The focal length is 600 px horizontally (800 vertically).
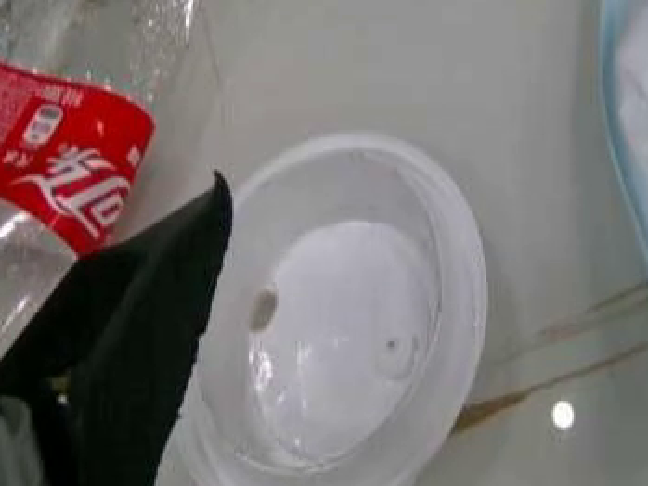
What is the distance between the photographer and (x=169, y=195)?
24.1 cm

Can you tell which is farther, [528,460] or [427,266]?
[427,266]

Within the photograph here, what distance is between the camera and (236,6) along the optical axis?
27.6cm

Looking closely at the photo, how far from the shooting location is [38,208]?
0.214 m

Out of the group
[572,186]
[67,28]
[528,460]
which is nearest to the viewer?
[528,460]

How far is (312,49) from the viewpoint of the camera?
0.247 meters

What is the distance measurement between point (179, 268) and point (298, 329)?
96 mm

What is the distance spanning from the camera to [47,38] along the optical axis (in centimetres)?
25.7

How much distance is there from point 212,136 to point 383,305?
0.097m

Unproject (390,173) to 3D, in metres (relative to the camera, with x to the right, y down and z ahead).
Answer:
(0.022, -0.017, 0.193)

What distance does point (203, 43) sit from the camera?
0.273 m

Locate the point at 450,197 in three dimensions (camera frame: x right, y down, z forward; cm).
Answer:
(3.9, -1.1, 18.1)

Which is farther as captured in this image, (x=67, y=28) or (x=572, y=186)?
(x=67, y=28)

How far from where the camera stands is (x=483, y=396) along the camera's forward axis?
0.544ft

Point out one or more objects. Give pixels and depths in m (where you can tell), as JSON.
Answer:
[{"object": "clear round plastic lid", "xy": [333, 332]}, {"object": "red label", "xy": [10, 145], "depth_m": 0.231}]

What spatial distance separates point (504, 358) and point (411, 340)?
0.028 meters

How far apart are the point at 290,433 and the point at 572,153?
109 mm

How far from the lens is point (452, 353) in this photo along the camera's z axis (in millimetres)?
165
